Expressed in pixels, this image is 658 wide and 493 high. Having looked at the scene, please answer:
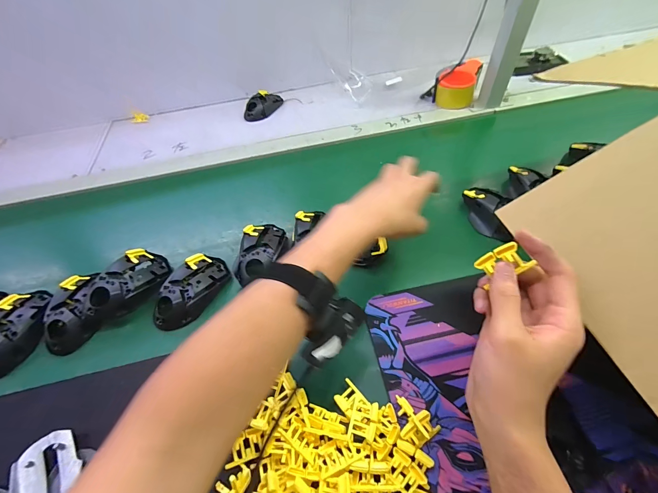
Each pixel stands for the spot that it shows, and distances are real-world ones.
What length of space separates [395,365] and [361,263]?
5.68 inches

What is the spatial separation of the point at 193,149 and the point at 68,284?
392 millimetres

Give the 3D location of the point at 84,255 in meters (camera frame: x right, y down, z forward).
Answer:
(-0.801, 0.028, 1.006)

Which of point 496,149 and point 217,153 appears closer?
point 217,153

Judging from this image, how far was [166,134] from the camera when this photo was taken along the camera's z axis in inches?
28.57

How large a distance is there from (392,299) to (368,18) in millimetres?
741

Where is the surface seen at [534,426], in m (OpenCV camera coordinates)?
(0.149, 0.130, 0.222)

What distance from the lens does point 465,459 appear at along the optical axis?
0.970 ft

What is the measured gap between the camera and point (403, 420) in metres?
0.315

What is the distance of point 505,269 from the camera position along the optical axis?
0.830 ft

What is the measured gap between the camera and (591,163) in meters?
0.283

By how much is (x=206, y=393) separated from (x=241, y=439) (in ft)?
0.482

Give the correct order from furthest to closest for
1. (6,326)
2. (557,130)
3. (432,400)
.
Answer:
(557,130) → (6,326) → (432,400)

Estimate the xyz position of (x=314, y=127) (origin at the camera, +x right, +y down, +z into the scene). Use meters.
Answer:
(-0.036, -0.295, 0.757)

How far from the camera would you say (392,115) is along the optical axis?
73.4cm

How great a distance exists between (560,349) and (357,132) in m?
0.575

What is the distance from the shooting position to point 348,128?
2.254 feet

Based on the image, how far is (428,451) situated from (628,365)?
0.183m

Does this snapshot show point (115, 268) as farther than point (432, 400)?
Yes

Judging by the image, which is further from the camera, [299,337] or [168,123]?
[168,123]

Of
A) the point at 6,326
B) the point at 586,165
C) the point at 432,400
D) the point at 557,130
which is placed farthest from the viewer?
the point at 557,130

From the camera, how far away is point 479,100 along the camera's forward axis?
2.312 feet

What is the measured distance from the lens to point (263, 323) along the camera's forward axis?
234mm
